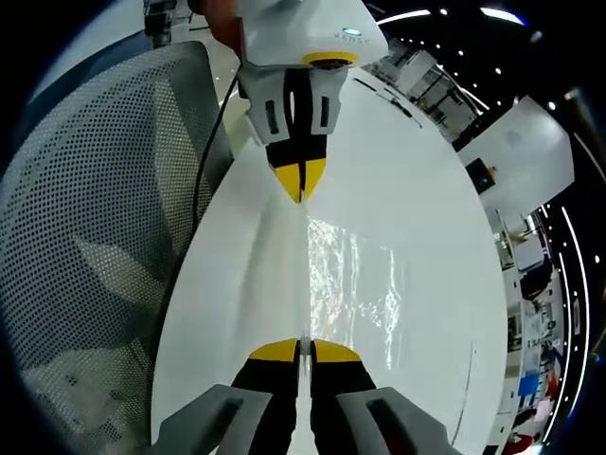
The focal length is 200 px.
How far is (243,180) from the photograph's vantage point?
0.226 metres

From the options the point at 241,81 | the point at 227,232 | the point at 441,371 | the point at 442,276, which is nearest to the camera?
the point at 241,81

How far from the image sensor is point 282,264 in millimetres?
205

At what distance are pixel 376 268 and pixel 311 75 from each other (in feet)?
0.772

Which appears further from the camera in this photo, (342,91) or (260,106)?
(342,91)

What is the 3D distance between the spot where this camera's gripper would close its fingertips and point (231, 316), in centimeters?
8.7

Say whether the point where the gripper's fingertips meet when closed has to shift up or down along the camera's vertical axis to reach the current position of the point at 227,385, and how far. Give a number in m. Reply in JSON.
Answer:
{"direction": "down", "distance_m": 0.073}

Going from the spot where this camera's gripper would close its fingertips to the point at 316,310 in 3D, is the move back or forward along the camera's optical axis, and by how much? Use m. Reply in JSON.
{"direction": "forward", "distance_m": 0.072}

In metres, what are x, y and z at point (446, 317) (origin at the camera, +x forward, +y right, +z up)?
(0.289, 0.270, -0.145)

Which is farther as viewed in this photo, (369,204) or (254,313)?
(369,204)

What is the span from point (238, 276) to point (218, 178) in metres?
0.129

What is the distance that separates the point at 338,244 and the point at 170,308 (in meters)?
0.200

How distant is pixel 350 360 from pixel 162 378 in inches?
6.47

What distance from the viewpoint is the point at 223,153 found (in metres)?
0.221

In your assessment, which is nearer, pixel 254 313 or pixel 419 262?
pixel 254 313

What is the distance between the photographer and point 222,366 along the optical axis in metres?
0.141

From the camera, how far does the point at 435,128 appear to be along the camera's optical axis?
106.3 centimetres

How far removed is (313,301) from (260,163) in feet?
0.608

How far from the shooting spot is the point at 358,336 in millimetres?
206

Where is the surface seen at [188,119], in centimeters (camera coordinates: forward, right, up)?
(15.0, -11.8, 12.3)

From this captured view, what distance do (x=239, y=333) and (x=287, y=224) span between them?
0.128m

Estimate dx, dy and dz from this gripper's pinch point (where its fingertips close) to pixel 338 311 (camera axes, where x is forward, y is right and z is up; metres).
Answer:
(0.081, 0.026, -0.022)

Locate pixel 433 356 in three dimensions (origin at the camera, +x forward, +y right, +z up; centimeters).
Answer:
(24.0, 21.5, -19.4)

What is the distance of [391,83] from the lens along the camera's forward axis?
2.801m

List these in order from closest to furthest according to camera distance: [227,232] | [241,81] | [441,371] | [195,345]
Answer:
[241,81], [195,345], [227,232], [441,371]

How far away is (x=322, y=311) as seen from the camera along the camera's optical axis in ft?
0.661

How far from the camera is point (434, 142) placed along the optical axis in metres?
0.782
